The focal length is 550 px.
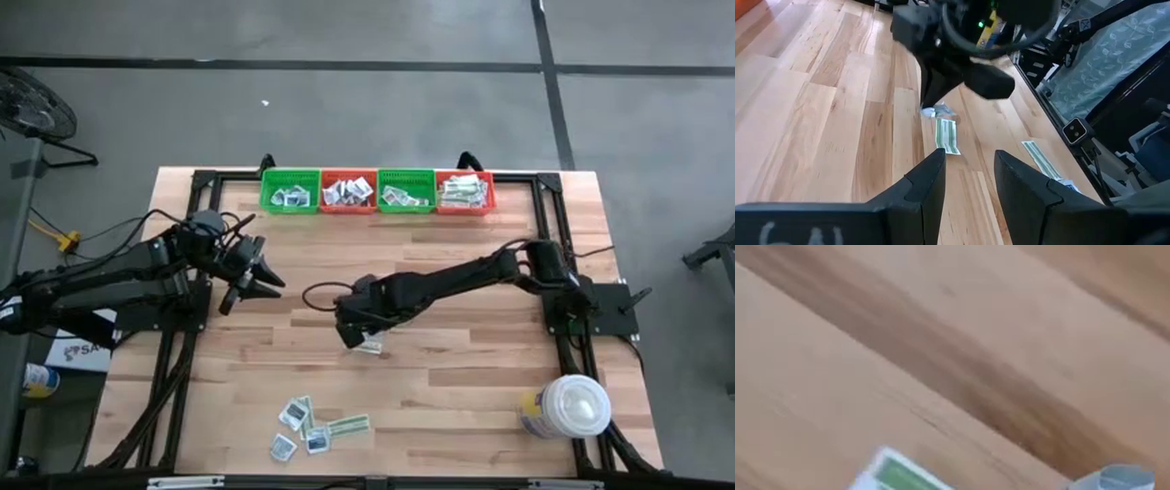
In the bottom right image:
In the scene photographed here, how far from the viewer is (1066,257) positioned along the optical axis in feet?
0.471

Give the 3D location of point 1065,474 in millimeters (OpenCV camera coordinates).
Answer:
(30, 28, 144)

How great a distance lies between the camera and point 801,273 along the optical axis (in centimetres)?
17.0

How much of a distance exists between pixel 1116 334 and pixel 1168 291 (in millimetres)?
17

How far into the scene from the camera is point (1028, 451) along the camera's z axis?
14.8cm

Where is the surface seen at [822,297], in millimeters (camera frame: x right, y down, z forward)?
(-34, -19, 168)

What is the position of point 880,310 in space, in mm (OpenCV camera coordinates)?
(-18, -15, 162)

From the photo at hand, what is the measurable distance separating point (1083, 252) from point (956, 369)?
0.151 feet

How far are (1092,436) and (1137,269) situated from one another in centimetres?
4.4

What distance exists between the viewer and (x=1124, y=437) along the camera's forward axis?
13.8cm

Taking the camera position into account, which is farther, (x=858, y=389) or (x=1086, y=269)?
(x=858, y=389)

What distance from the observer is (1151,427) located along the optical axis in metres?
0.136

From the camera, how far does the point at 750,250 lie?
0.577 ft

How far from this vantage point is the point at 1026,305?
148 millimetres

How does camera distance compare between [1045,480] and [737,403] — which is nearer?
[1045,480]

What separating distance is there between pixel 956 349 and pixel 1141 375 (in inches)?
1.98

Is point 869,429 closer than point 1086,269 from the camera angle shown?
No

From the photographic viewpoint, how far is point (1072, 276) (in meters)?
0.143

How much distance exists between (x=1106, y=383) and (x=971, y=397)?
0.037 meters

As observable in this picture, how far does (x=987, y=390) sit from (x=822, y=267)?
0.188ft

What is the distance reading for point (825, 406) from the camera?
0.169 m
